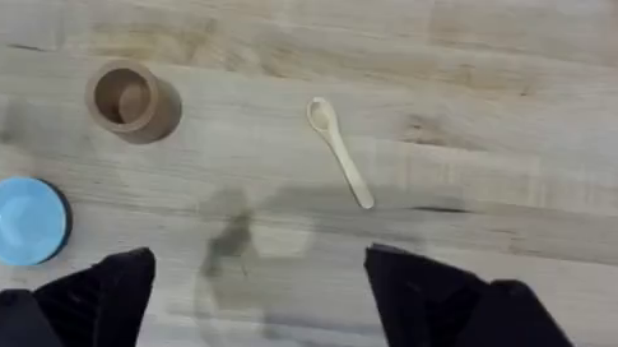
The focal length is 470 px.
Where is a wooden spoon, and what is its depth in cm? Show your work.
Pixel: (340, 152)
Endpoints: (312, 98), (368, 208)
Size in pixels = sqrt((368 - 312)^2 + (208 - 98)^2) = 123 px
Real size ≈ 11.3 cm
Distance from the camera = focal length * real size / size in pixels = 470 * 11.3 / 123 = 43.2 cm
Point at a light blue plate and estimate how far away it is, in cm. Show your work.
Pixel: (23, 221)
Endpoints: (23, 176), (23, 264)
Size in pixels = 264 - 176 = 88 px
Real size ≈ 7.8 cm
Distance from the camera = focal length * real size / size in pixels = 470 * 7.8 / 88 = 41.7 cm
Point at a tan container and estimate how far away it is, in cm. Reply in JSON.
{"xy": [126, 97], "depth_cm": 41.0}
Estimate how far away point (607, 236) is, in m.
0.435
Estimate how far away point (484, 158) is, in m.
0.432
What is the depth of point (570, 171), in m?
0.434
